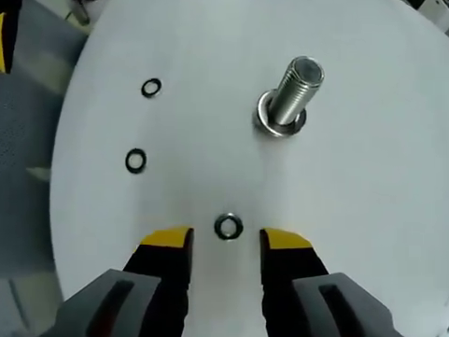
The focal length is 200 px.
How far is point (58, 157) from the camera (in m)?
0.143
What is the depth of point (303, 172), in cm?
13.5
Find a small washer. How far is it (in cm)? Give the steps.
Pixel: (137, 153)
Edges: (135, 148), (135, 174)
Size in the image = 174 − 148 = 26 px
Actual size ≈ 1.9 cm
Depth = focal length × actual size ÷ size in the image = 200 × 1.9 ÷ 26 = 14.6 cm
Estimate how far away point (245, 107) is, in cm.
15.0
